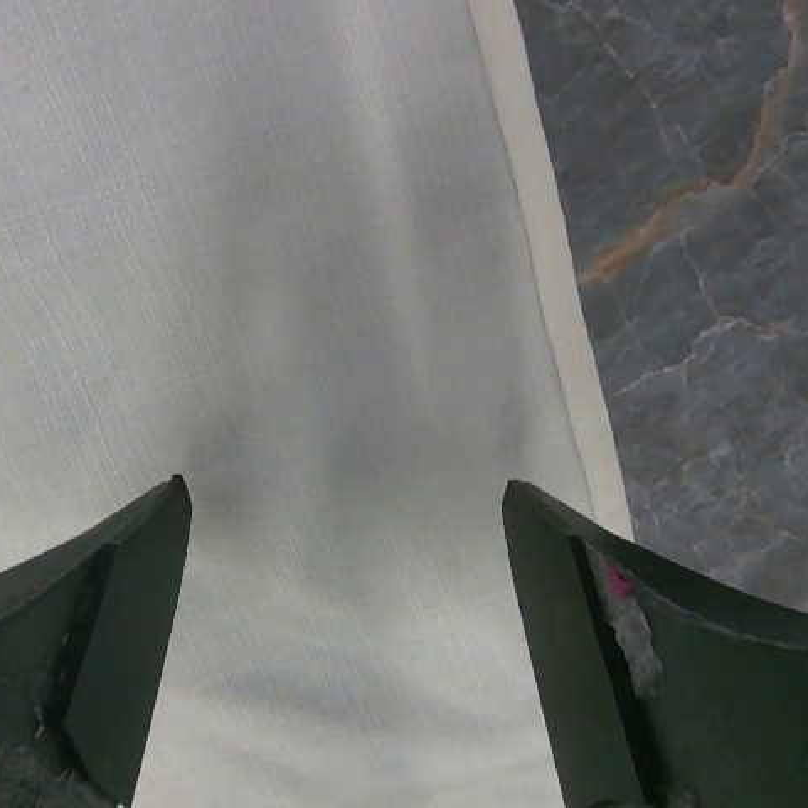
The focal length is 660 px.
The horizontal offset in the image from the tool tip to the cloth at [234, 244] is 2.4 centimetres to the left.
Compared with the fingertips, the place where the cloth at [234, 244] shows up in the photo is higher.
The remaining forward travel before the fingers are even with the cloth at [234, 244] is 4.2 centimetres.
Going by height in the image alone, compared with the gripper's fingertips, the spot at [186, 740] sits lower.
